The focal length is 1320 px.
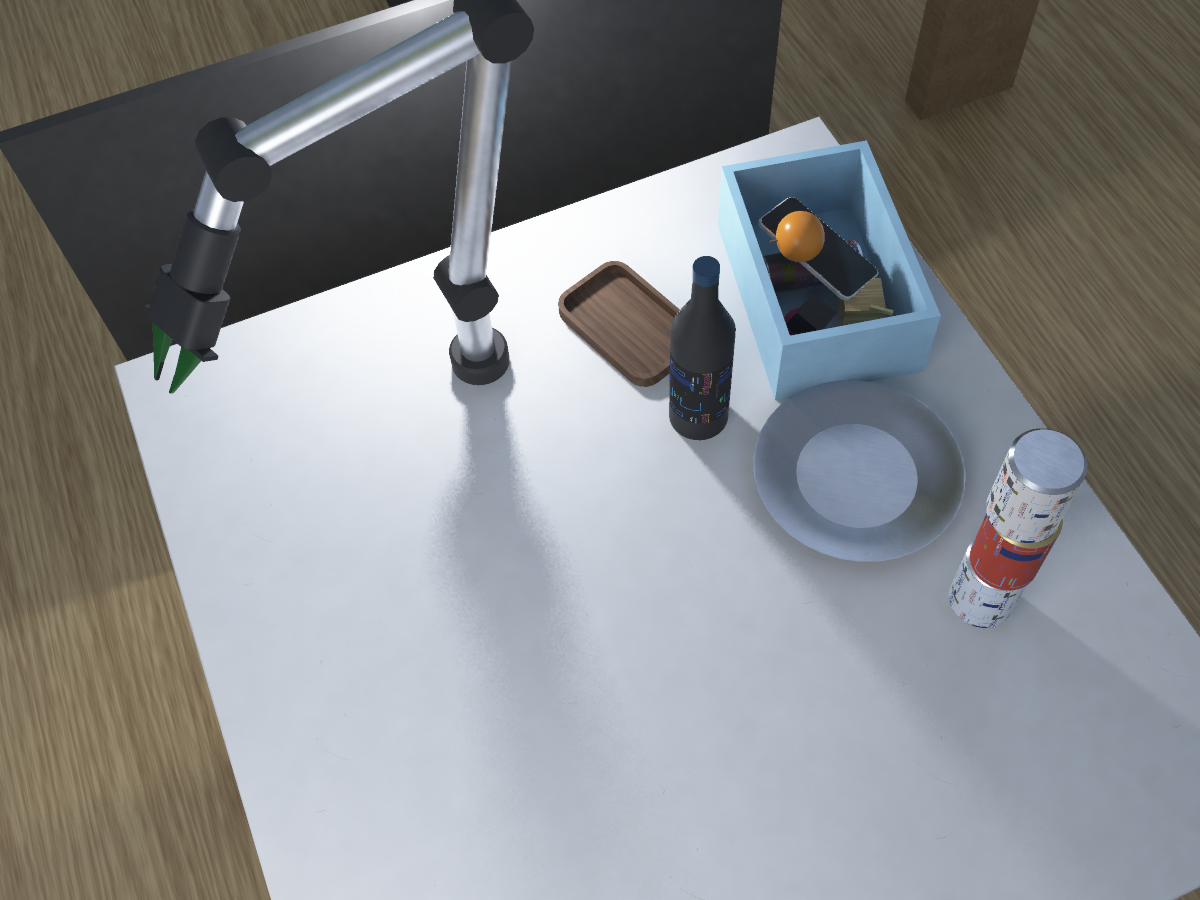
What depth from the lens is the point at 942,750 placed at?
1457 millimetres

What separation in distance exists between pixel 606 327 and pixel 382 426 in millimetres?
326

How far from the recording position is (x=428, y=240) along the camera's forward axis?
205.8cm

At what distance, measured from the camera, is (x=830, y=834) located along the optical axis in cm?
141.4

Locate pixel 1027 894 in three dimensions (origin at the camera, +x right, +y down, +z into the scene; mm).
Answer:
(446, 464, 1375)

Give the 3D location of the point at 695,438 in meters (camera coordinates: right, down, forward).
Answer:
(0.121, -0.015, 1.671)

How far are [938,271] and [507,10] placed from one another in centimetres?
175.6

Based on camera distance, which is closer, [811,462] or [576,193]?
[811,462]

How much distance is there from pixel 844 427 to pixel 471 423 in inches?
18.77

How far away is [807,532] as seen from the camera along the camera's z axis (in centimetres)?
158.3

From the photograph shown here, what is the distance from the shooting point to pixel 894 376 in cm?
171.2

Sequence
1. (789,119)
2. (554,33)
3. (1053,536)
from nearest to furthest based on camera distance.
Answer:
1. (1053,536)
2. (554,33)
3. (789,119)

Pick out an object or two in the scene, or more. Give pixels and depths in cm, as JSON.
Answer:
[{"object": "can", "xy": [1036, 485], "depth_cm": 125.0}, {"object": "phone", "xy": [833, 255], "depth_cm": 173.3}]

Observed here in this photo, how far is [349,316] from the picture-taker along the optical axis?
5.892ft

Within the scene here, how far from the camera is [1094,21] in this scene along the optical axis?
320.2 centimetres

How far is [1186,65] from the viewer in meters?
3.114

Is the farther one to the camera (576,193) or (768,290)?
(576,193)

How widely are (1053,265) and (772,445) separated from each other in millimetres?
1450
